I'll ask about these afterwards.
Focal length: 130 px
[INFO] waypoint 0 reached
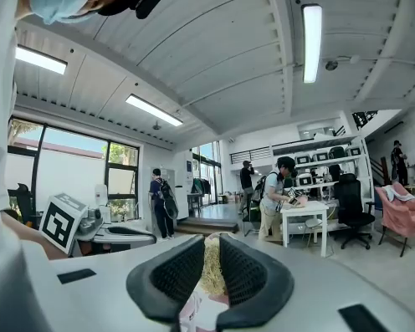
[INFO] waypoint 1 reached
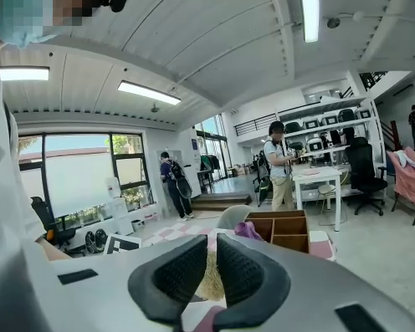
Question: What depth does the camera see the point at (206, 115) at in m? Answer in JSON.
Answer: {"result_m": 3.56}

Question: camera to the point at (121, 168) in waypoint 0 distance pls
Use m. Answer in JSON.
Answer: {"result_m": 3.23}

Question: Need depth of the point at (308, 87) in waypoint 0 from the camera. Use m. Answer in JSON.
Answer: {"result_m": 1.84}

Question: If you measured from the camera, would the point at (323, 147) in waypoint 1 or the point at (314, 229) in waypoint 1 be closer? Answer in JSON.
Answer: {"result": "point at (314, 229) in waypoint 1"}

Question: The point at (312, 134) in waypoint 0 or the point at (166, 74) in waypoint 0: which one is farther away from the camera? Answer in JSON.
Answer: {"result": "point at (312, 134) in waypoint 0"}

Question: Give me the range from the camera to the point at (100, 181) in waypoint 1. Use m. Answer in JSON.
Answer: {"result_m": 2.62}

